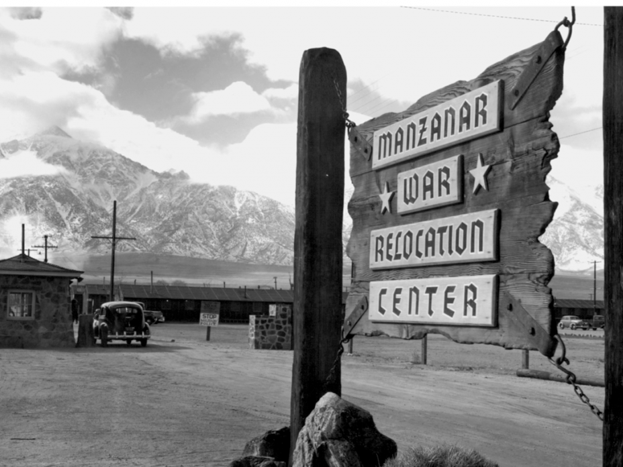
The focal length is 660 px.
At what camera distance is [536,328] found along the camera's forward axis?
297cm

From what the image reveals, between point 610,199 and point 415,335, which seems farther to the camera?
point 415,335

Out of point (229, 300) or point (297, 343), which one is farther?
point (229, 300)

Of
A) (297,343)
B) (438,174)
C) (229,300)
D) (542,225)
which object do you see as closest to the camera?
(542,225)

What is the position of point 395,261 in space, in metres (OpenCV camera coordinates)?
(0.50, 0.17, 3.98)

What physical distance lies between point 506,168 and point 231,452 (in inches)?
191

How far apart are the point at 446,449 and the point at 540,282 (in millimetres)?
1373

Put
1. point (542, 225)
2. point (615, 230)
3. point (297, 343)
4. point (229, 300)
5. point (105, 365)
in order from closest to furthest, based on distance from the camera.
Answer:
point (615, 230) → point (542, 225) → point (297, 343) → point (105, 365) → point (229, 300)

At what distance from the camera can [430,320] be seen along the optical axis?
11.8ft

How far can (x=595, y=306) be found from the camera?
79200 millimetres

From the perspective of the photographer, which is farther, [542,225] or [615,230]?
[542,225]

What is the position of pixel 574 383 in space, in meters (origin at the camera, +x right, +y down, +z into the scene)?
(1.15, 0.65, 2.91)

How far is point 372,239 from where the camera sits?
4.22 metres

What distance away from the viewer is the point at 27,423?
8360 millimetres

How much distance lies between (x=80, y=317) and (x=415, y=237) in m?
23.9

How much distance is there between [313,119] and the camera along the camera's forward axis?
4430mm

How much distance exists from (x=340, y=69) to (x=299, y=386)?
84.1 inches

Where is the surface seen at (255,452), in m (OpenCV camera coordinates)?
(-0.40, 1.54, 4.67)

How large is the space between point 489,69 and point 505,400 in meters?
9.81

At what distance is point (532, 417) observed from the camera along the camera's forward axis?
33.4 feet

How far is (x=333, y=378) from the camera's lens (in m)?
4.32

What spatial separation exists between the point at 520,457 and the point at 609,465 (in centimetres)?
511

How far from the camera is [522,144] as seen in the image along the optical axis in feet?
10.2
